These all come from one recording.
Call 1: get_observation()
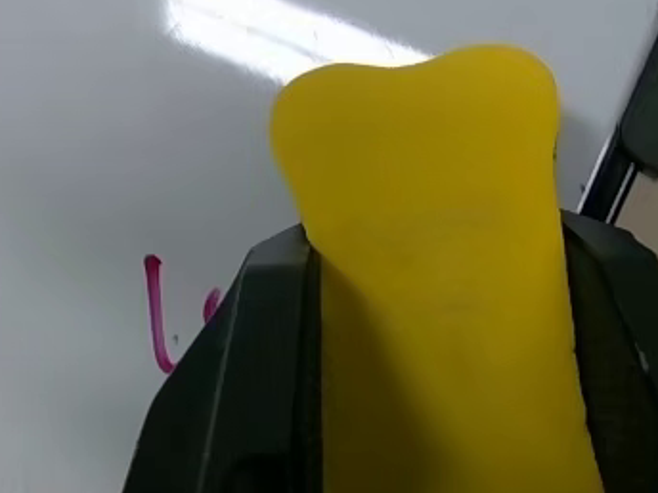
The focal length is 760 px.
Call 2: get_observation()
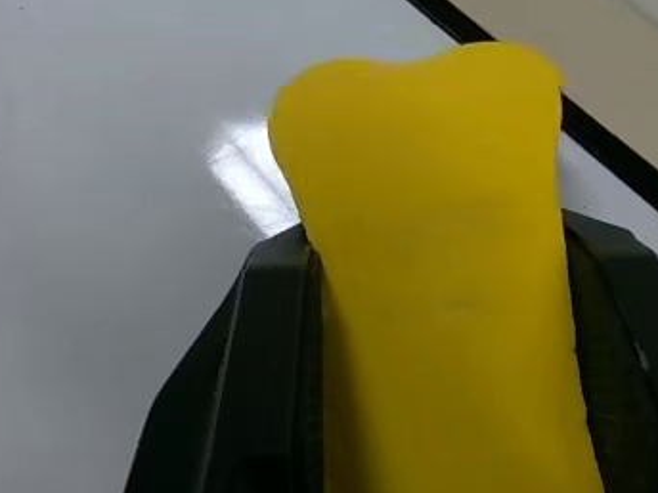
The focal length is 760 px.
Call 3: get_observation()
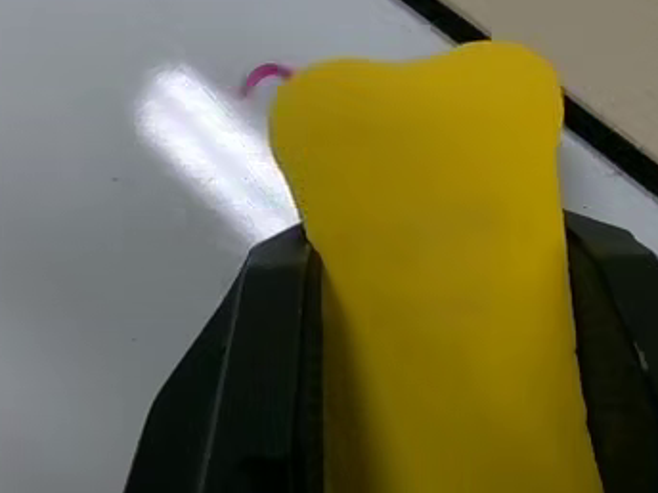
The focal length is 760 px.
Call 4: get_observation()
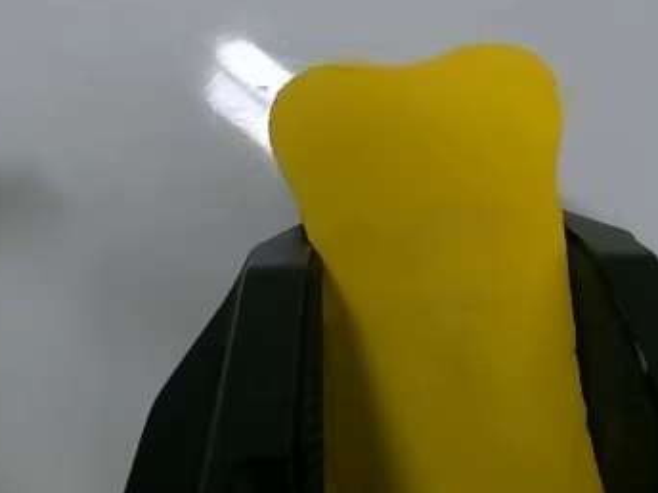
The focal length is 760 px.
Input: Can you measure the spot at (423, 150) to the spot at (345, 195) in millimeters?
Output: 11 millimeters.
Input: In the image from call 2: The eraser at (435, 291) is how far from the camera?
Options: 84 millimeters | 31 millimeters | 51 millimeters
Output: 84 millimeters
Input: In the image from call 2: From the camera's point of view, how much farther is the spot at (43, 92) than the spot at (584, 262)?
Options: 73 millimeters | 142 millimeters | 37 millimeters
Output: 37 millimeters
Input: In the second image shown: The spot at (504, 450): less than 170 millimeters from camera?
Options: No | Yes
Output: Yes
